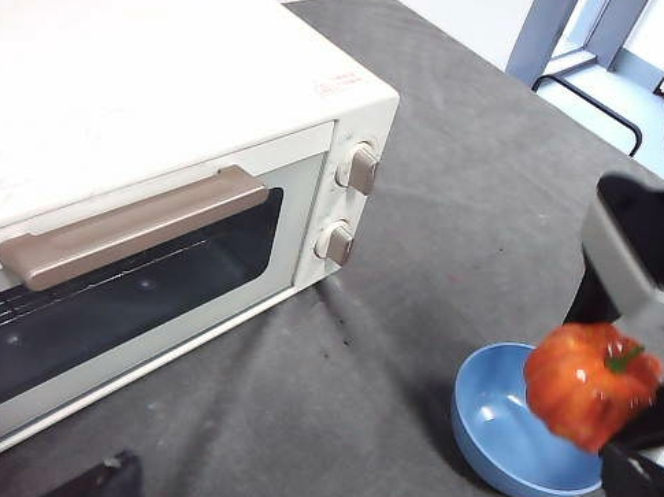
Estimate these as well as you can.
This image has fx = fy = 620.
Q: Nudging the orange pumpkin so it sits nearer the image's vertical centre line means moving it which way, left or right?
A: left
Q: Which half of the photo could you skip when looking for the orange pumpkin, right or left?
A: left
